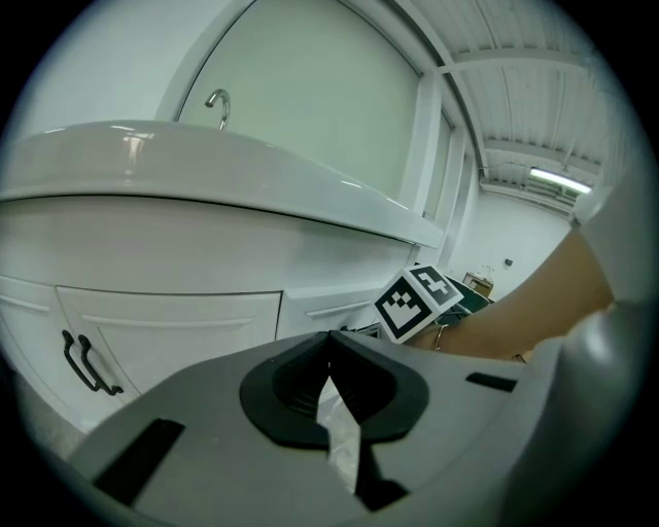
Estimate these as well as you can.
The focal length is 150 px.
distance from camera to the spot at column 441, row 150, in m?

Approximately 1.385 m.

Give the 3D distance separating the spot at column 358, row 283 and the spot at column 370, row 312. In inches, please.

About 3.7 in, straight-line.

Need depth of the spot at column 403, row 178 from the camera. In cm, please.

Roughly 112.0 cm.

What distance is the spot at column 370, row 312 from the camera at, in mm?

314 mm or so.

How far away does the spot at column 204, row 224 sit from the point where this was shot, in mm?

Maybe 112 mm.

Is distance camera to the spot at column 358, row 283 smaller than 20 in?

yes

